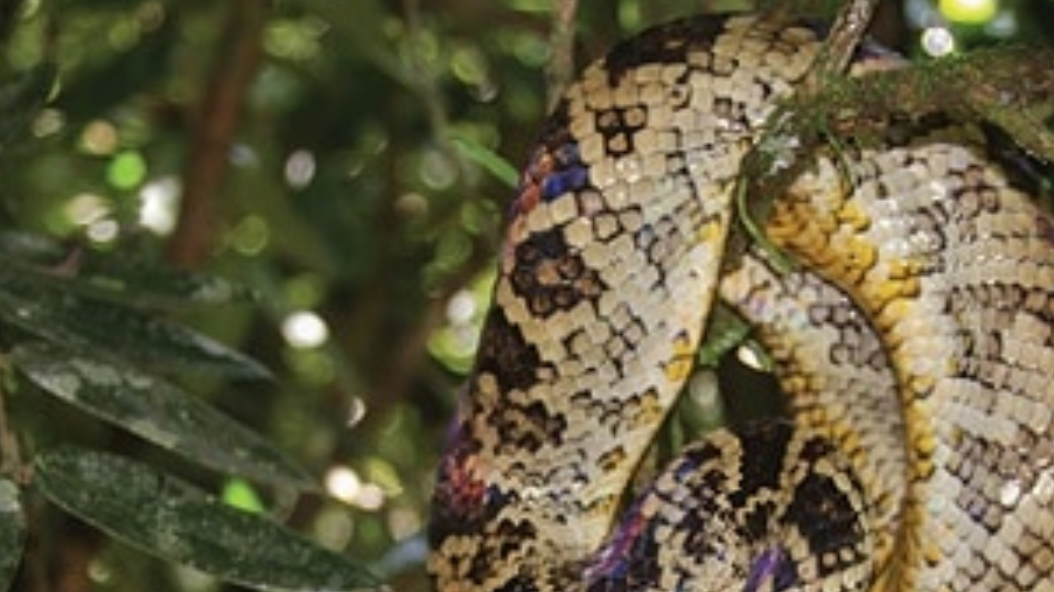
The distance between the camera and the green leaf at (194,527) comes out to seven hundred fifteen millimetres.
